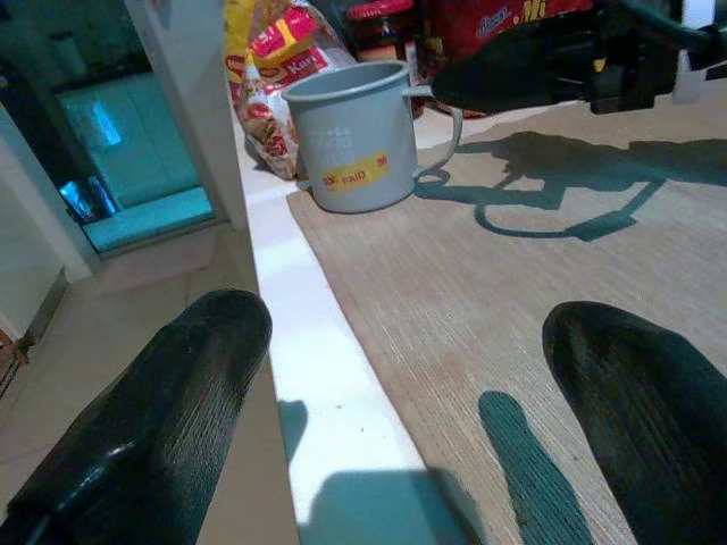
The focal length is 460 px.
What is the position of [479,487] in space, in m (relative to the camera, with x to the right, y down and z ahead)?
(0.033, 0.063, 0.135)

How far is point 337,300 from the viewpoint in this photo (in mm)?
230

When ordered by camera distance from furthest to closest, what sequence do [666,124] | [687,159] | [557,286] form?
1. [666,124]
2. [687,159]
3. [557,286]

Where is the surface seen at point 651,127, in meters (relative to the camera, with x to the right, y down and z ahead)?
(0.198, -0.102, 0.317)

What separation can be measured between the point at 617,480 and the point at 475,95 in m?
0.20

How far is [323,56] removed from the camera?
1.225 ft

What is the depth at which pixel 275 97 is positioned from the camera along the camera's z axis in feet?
1.16

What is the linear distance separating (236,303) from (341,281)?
0.499 ft

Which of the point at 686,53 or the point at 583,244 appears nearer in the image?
the point at 686,53

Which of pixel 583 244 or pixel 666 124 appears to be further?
pixel 666 124

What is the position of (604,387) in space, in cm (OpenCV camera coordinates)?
(4.2, 2.0, 8.0)

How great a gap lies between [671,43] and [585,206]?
0.356 feet

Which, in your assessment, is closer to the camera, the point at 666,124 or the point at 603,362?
the point at 603,362

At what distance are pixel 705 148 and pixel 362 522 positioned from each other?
0.29 meters

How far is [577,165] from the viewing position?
294mm

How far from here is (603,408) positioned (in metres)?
0.08

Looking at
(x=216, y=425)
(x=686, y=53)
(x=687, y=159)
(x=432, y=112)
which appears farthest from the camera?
(x=432, y=112)

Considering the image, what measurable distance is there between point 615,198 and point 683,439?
22.3cm

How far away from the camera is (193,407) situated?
0.07 metres

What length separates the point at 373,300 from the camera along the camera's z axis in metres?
0.22

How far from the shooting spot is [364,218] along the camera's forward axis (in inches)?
11.69

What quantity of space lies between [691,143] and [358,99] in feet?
0.69

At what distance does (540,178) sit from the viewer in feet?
0.95
